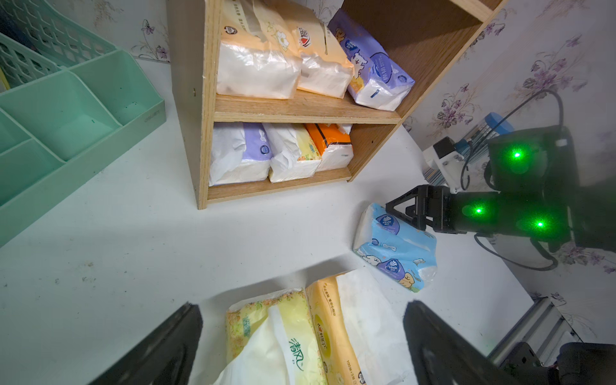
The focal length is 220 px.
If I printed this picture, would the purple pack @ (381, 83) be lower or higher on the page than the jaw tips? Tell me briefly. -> In the picture, the purple pack @ (381, 83) appears higher than the jaw tips.
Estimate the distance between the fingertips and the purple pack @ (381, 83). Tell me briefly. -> The purple pack @ (381, 83) lies roughly 301 mm from the fingertips.
